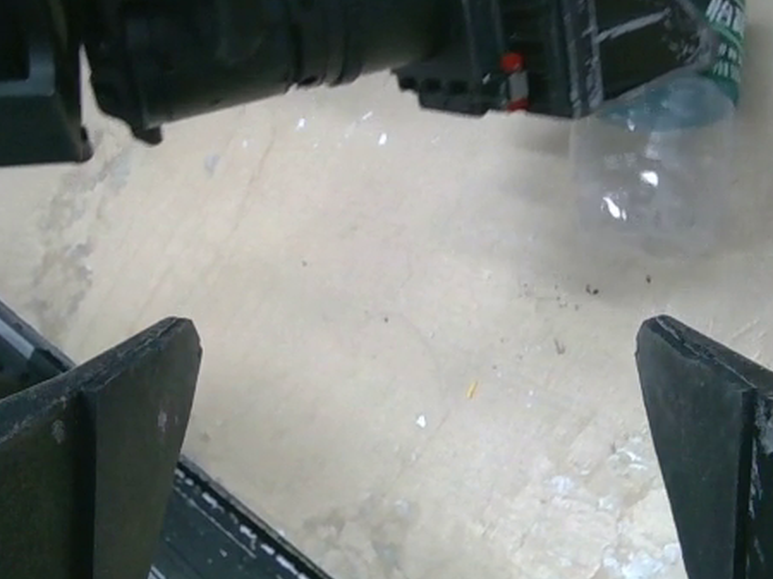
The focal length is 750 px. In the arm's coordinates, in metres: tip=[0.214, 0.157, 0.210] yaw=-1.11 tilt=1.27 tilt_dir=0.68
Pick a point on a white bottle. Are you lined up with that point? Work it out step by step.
White bottle: at (655, 143)
Where the gripper would land if lowered straight down: (696, 409)
Gap right in the image ≈ 0.009 m (measured in the arm's xy plane; from this camera angle, the point appears left of the landing spot)
Gap up in the image ≈ 0.098 m
Image right, in the arm's axes = (cos(yaw), sin(yaw)) = (cos(-1.11), sin(-1.11)) = (0.445, -0.896)
Image up, in the arm's axes = (-sin(yaw), cos(yaw)) = (0.896, 0.445)
Move = gap right × image right + gap up × image up = 0.009 × (0.445, -0.896) + 0.098 × (0.896, 0.445) = (0.092, 0.036) m
Target = tip + move = (0.214, 0.157) + (0.092, 0.036) = (0.306, 0.193) m
Distance to move = √(0.092² + 0.036²) = 0.099 m
Lined up (within 0.02 m)? 0.099 ≥ 0.02, so no
